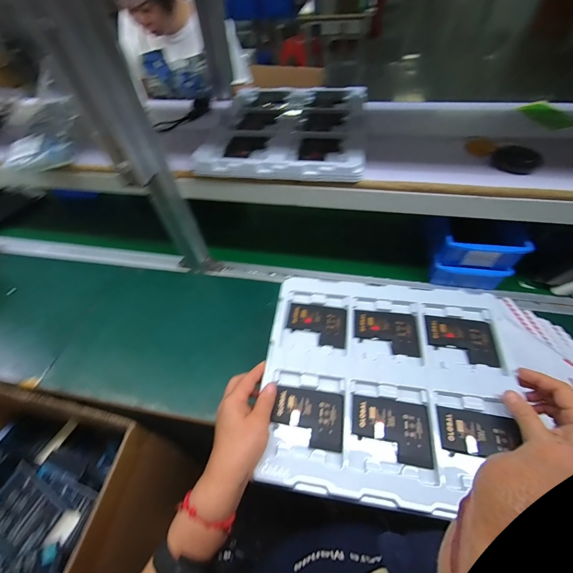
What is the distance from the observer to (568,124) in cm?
57.3

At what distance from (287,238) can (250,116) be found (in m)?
0.265

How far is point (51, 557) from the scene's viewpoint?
1.707ft

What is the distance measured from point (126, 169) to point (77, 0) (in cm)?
17.6

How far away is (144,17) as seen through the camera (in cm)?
89.4

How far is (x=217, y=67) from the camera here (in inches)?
25.58

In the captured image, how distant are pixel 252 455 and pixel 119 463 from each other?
0.907 feet

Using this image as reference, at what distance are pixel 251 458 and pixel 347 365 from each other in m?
0.165

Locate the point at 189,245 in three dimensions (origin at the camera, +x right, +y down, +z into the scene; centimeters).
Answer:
(-20.5, -8.6, 60.4)

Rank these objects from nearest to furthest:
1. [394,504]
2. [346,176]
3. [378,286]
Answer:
1. [394,504]
2. [346,176]
3. [378,286]

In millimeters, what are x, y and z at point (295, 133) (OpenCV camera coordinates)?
(17, -282, 530)

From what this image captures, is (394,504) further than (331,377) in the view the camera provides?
No

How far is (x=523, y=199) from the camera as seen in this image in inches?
17.62

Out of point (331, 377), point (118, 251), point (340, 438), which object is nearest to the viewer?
point (340, 438)

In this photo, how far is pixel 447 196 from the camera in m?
0.458

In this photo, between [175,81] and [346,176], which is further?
[175,81]

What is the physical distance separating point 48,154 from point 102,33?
278 millimetres

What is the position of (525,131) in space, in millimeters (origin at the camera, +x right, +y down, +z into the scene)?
(457, -297, 549)

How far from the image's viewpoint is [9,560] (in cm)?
52.3

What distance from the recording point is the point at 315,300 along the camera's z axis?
1.506ft

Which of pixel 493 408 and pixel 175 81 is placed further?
pixel 175 81

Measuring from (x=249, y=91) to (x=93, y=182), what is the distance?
15.34 inches

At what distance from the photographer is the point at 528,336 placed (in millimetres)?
525
